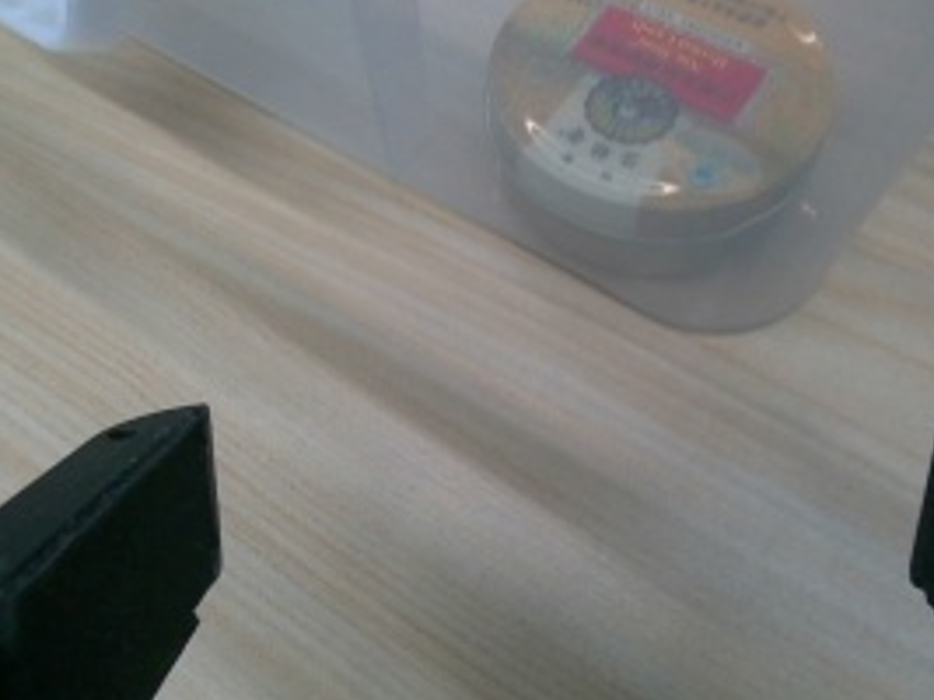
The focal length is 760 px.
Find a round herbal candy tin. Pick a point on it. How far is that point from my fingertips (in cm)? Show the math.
Where the fingertips would meet: at (548, 422), depth ~ 11.2 cm
Round herbal candy tin: at (662, 82), depth ~ 17.0 cm
Forward = object depth - fingertip depth = 17.0 - 11.2 = 5.8 cm
Right of the fingertips ~ 3.0 cm
Down from the fingertips ~ -7.3 cm
Total distance = sqrt(forward**2 + right**2 + down**2) = sqrt(5.8**2 + 3.0**2 + (-7.3)**2) = 9.8 cm
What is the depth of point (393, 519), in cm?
14.4
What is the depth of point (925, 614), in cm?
13.6
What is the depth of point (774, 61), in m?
0.172
